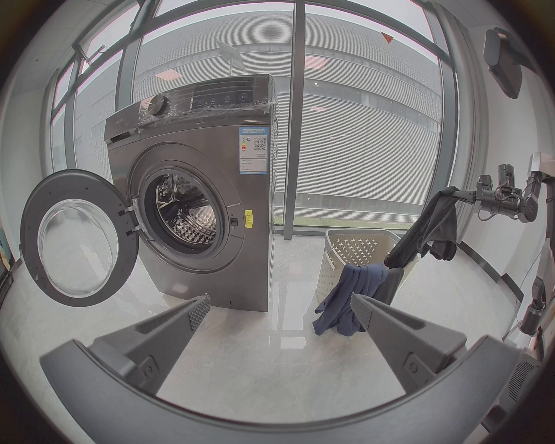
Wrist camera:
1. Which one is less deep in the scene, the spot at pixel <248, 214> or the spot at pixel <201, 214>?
spot at pixel <248, 214>
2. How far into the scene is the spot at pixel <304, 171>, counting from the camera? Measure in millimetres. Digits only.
1111
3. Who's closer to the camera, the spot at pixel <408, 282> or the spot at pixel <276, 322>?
spot at pixel <276, 322>
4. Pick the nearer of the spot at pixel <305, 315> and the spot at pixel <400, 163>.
spot at pixel <305, 315>
